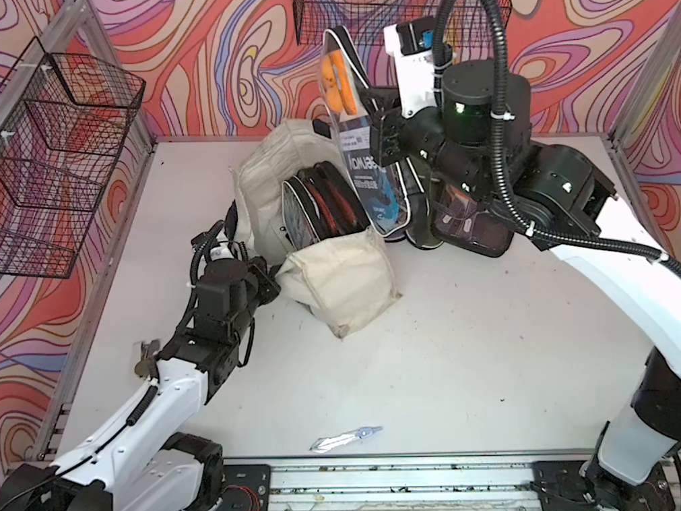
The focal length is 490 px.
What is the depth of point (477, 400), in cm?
83.9
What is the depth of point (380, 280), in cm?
84.4
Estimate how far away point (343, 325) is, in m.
0.888
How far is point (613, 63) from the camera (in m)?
1.111
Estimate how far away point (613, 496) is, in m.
0.648
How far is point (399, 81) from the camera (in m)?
0.489
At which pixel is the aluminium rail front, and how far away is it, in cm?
(520, 481), 77.7 cm
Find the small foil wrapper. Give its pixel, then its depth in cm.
(326, 443), 79.2 cm
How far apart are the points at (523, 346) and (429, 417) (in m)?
0.219
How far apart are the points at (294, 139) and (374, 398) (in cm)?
48.3
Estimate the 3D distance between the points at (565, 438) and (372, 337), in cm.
35.9
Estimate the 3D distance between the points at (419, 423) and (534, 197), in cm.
57.0
